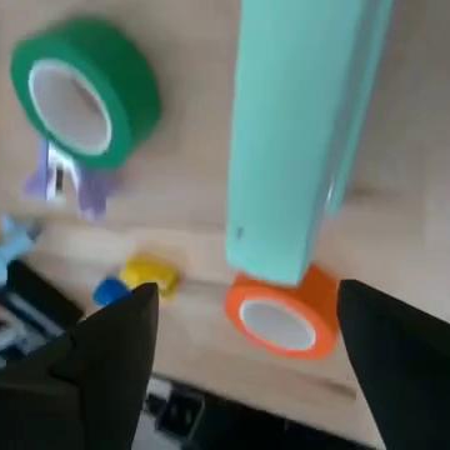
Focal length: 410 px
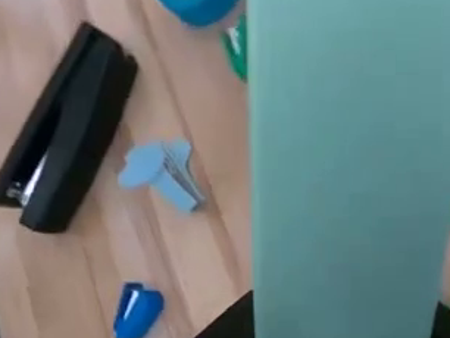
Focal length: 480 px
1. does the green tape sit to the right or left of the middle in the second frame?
Right.
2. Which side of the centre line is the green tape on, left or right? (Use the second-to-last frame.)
Left.
